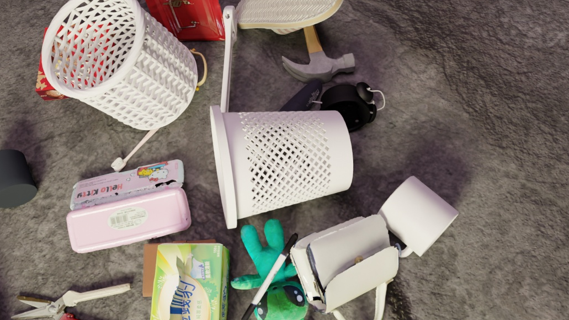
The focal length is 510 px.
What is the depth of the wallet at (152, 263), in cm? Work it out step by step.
Endpoints: (143, 296), (212, 239)
Physical size ≈ 14.8 cm
Apparent size = √((212 - 143)² + (296 - 239)²) = 89 px
Distance = focal length × physical size / apparent size = 510 × 14.8 / 89 = 84.8 cm
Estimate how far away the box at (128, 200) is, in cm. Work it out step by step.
Endpoints: (66, 221), (186, 194)
Physical size ≈ 20.9 cm
Apparent size = √((186 - 66)² + (221 - 194)²) = 123 px
Distance = focal length × physical size / apparent size = 510 × 20.9 / 123 = 86.7 cm
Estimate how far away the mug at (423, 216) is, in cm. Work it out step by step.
Endpoints: (449, 203), (401, 257)
Physical size ≈ 11.4 cm
Apparent size = √((449 - 401)² + (257 - 203)²) = 72 px
Distance = focal length × physical size / apparent size = 510 × 11.4 / 72 = 80.8 cm
